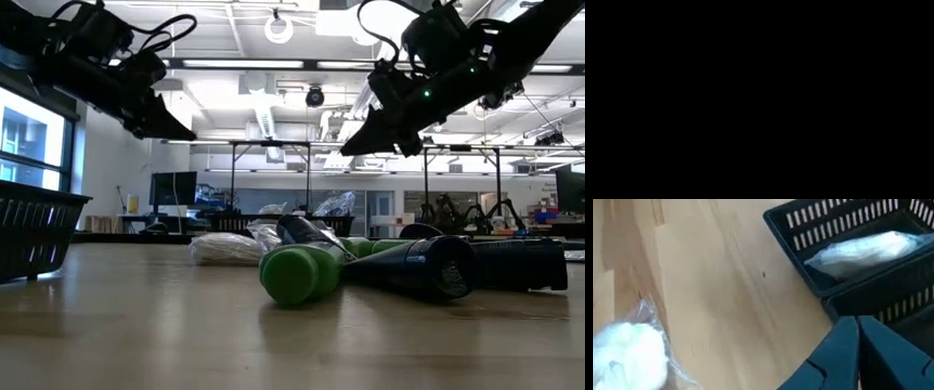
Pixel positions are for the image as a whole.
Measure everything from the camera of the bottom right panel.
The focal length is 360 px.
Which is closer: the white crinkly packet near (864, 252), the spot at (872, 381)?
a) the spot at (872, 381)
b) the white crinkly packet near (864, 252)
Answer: a
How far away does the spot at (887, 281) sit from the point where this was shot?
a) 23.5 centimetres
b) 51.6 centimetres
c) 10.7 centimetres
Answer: a
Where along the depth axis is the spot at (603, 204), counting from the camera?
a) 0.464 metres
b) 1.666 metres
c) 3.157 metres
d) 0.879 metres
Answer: a
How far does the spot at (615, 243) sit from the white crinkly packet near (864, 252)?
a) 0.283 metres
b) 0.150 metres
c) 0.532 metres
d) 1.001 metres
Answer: a
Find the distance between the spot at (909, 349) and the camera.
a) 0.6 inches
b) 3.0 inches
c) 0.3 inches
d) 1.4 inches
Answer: b
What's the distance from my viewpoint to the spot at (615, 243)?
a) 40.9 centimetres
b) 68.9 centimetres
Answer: a
